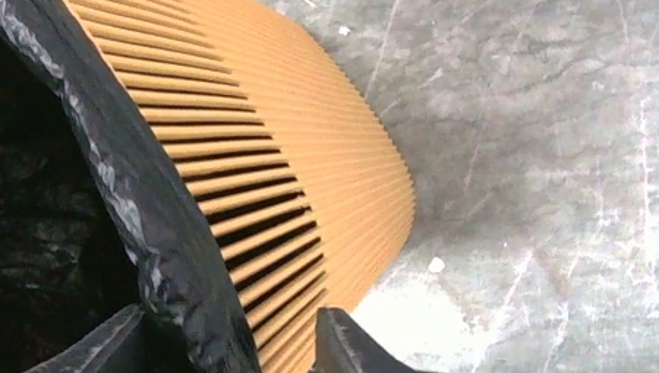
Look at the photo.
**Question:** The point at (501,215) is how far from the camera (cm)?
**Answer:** 39.6 centimetres

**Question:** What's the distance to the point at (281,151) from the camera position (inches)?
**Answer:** 8.9 inches

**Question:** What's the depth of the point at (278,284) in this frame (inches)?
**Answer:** 7.2 inches

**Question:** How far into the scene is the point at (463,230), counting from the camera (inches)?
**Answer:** 15.9 inches

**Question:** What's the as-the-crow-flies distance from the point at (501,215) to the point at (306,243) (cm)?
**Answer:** 21.7 centimetres

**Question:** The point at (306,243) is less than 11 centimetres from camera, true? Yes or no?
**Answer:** no

